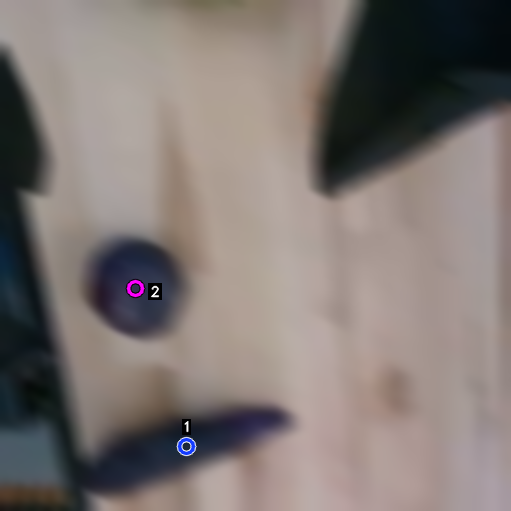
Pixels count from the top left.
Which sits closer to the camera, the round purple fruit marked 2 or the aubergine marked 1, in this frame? round purple fruit
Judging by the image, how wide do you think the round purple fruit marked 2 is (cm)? 6.0
